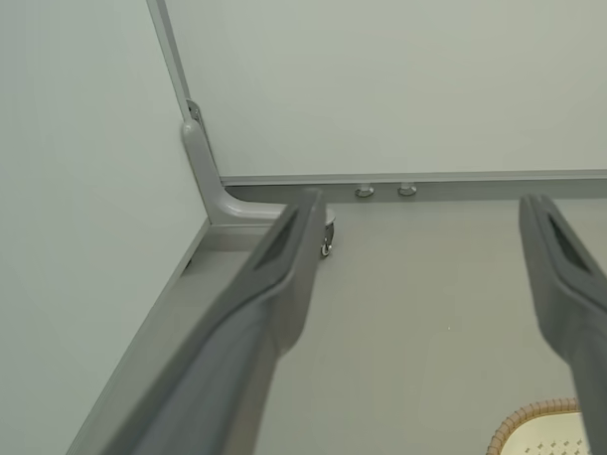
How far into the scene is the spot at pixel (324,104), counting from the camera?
Somewhere near 0.841 meters.
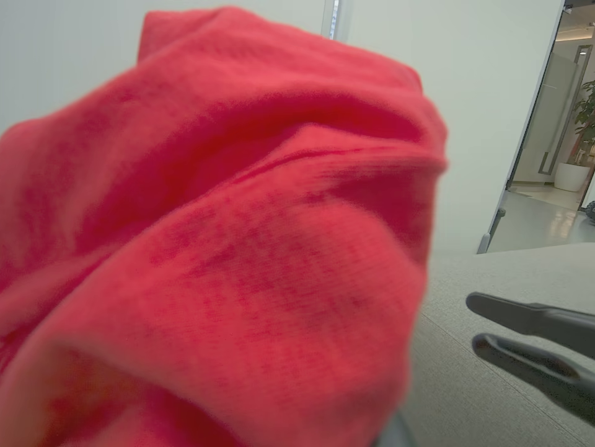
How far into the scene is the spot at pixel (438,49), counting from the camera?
Somewhere near 0.977 meters.
